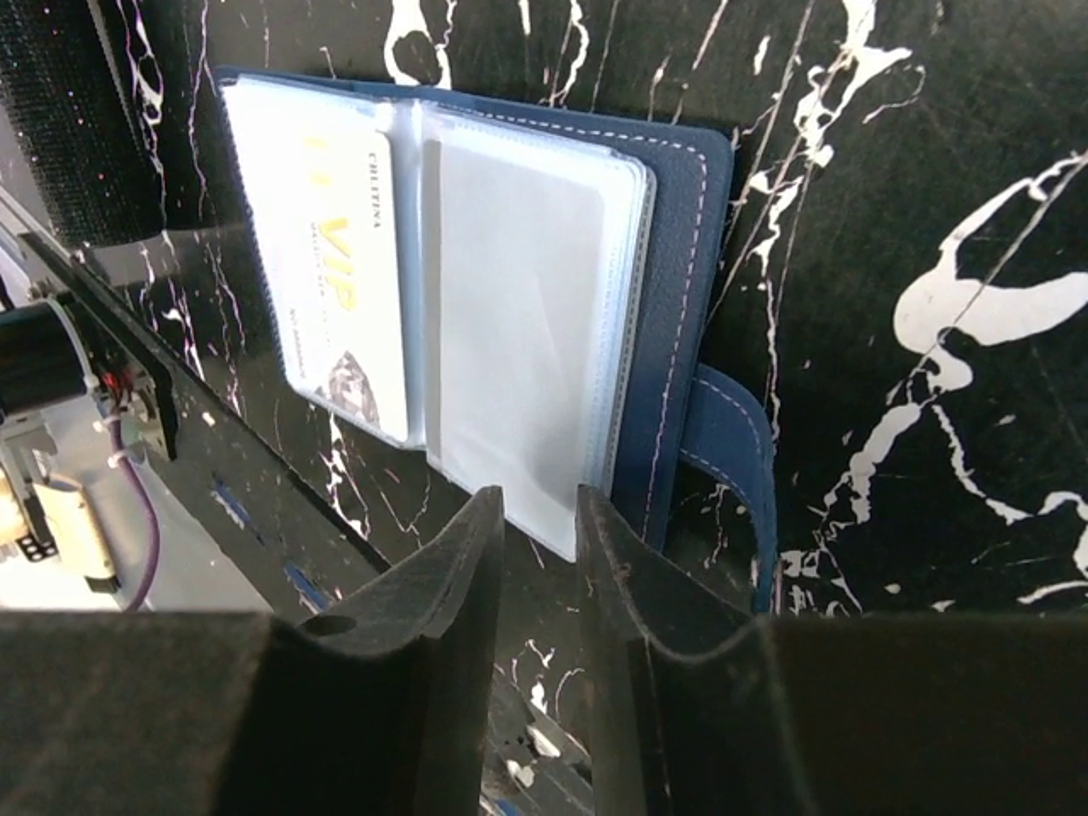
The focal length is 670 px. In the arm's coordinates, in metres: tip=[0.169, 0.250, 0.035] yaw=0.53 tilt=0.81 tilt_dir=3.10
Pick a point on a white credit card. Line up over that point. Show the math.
White credit card: at (315, 162)
Going straight down, the gripper lands at: (564, 487)
Error right in the picture ≈ -0.075 m
Error up in the picture ≈ 0.067 m
Picture right, in the arm's axes = (cos(yaw), sin(yaw)) = (cos(0.53), sin(0.53)) = (0.863, 0.506)
Picture up, in the arm's axes = (-sin(yaw), cos(yaw)) = (-0.506, 0.863)
Move = error right * picture right + error up * picture up = -0.075 * (0.863, 0.506) + 0.067 * (-0.506, 0.863) = (-0.099, 0.020) m
Goal = tip + move = (0.169, 0.250) + (-0.099, 0.020) = (0.070, 0.270) m
Length of the move = sqrt((-0.099)^2 + 0.020^2) = 0.101 m
Lined up already (within 0.02 m)? 0.101 >= 0.02, so no
